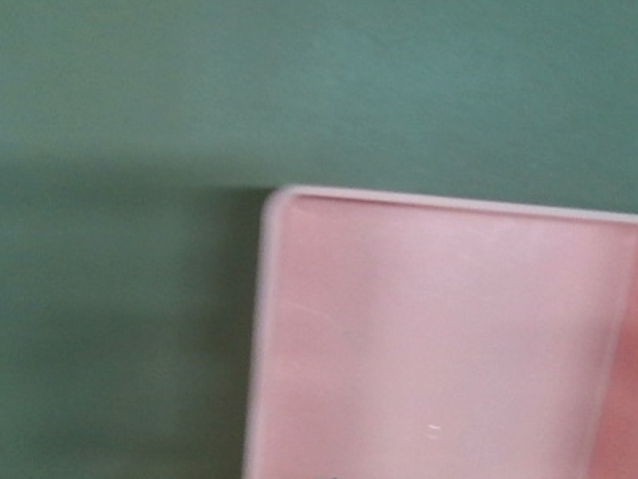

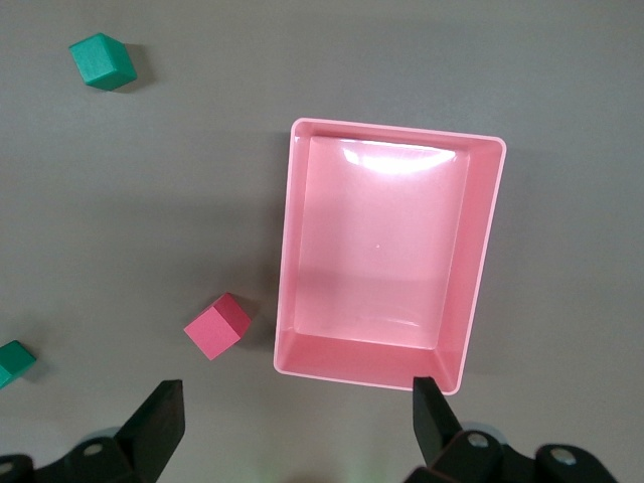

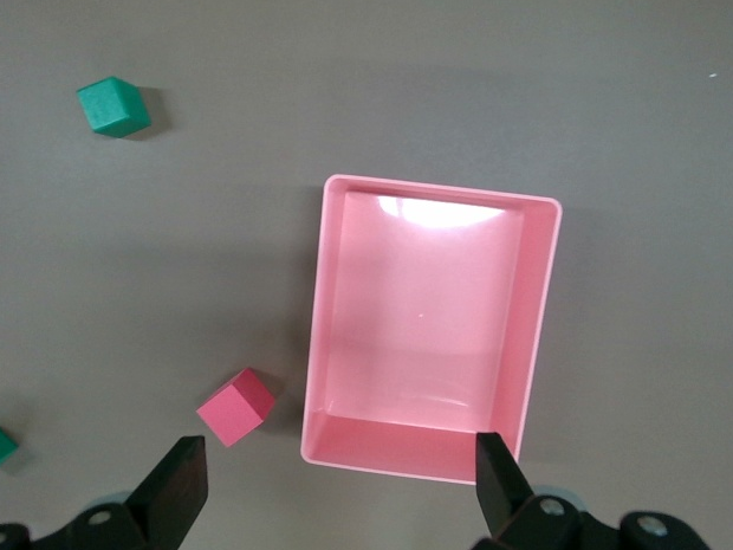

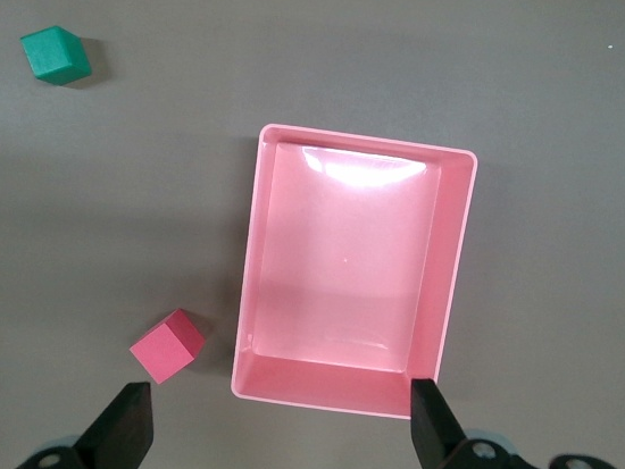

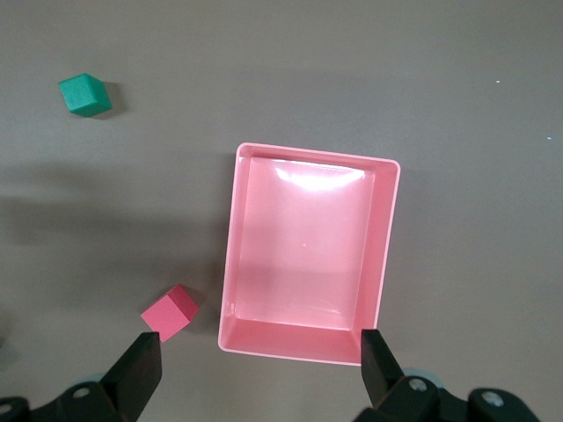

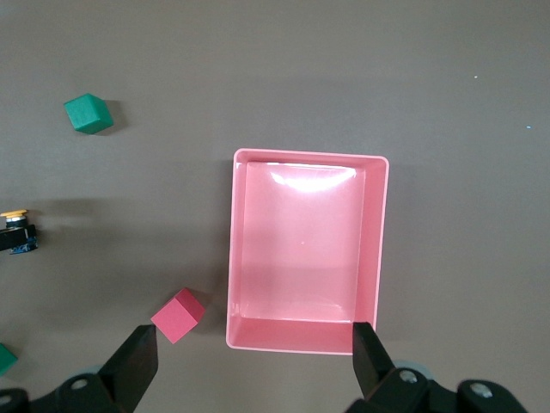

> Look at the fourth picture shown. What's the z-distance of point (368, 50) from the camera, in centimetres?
About 55.5 cm.
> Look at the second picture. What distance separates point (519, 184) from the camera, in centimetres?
About 52.6 cm.
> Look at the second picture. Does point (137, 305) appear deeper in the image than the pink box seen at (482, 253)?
Yep.
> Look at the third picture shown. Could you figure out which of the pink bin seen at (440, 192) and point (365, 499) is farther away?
Point (365, 499).
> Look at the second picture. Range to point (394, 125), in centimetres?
About 52.4 cm.
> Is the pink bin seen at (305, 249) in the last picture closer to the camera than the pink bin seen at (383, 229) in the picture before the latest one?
Nope.
